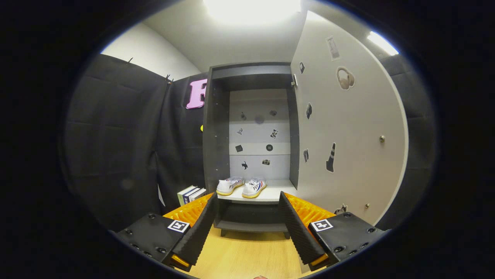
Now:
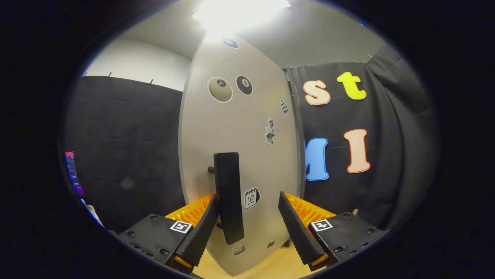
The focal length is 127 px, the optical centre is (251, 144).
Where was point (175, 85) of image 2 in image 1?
[152, 66]
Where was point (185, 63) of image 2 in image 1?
[164, 46]
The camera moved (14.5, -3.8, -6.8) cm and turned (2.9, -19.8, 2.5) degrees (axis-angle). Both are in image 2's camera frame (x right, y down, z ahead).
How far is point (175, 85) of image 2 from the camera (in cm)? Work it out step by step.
Match in image 1: (152, 66)
Lens distortion: too large to triangulate
Depth by eye: about 155.1 cm
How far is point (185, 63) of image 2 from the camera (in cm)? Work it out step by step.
Match in image 1: (164, 46)
Lens distortion: too large to triangulate
Depth by eye: about 167.8 cm
